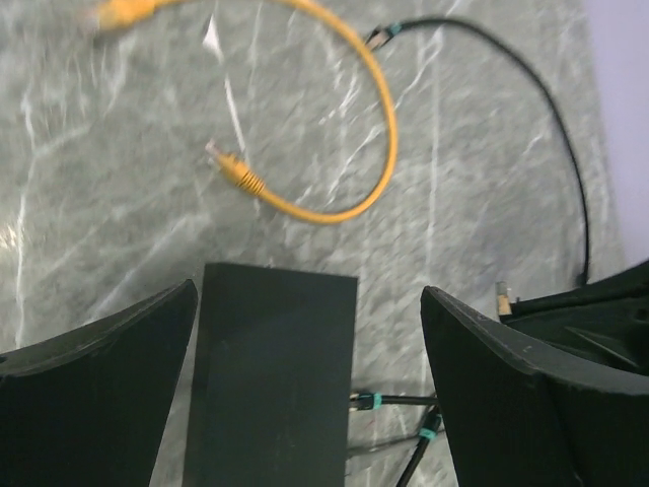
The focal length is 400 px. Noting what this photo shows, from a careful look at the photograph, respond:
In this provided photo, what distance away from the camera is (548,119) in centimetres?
49.6

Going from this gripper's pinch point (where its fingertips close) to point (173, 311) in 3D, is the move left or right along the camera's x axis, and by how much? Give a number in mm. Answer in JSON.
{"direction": "left", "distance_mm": 43}

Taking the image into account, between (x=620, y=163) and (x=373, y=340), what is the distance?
0.58m

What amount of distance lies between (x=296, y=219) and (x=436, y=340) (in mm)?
165

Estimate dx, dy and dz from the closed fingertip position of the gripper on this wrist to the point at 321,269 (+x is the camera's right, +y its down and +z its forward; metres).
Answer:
(0.005, -0.001, 0.136)

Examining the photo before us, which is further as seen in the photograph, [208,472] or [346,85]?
[346,85]

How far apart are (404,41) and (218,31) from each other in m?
0.18

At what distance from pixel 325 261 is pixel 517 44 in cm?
38.1

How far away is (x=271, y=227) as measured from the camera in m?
0.26

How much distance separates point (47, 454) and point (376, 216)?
271 millimetres

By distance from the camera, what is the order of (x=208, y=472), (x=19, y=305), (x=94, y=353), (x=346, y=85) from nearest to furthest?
(x=94, y=353)
(x=19, y=305)
(x=208, y=472)
(x=346, y=85)

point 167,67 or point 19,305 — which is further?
point 167,67

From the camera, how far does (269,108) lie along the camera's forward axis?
268 mm

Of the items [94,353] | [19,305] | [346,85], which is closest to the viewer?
[94,353]

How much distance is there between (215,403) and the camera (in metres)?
0.21

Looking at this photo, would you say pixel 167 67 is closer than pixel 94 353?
No

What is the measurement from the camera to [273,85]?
0.27 meters

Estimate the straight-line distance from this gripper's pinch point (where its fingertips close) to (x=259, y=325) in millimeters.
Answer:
89

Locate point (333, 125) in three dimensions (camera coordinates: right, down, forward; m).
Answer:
(0.007, -0.091, 0.298)

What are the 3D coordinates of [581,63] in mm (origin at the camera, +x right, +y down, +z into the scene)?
(372, -263, 565)

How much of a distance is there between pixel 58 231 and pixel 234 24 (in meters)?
0.17

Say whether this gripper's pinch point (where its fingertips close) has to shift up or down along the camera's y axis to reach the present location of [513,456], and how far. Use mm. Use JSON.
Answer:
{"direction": "down", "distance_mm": 23}

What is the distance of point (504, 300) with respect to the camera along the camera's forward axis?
0.27 meters

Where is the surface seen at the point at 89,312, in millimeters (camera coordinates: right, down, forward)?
(-120, 34, 202)

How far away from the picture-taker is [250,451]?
0.22m

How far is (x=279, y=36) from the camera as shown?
0.28 metres

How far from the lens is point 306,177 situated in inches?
11.12
